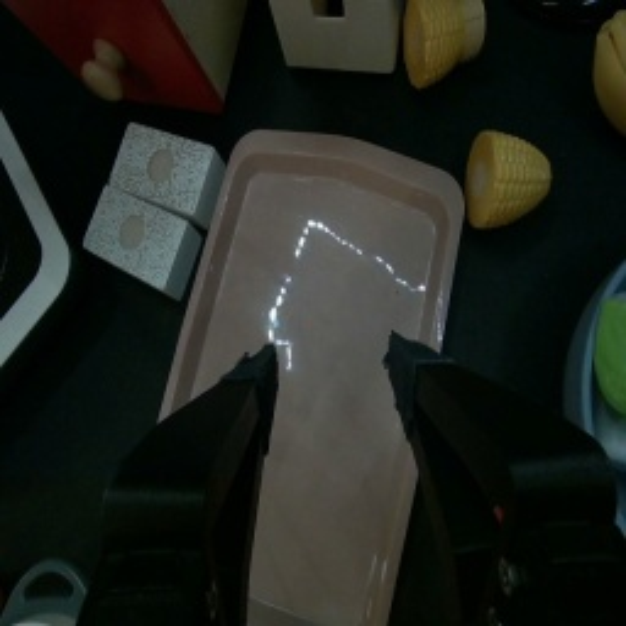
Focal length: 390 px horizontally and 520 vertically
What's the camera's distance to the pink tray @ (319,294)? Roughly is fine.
9 inches
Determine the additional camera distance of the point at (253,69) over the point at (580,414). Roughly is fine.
5 inches
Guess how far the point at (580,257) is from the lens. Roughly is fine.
8 inches
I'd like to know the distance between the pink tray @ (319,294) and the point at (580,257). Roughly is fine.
6 inches
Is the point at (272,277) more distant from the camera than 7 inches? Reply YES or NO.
YES
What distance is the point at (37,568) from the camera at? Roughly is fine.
8 inches
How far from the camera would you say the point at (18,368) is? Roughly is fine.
9 inches
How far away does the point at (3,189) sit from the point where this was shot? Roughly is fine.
10 inches
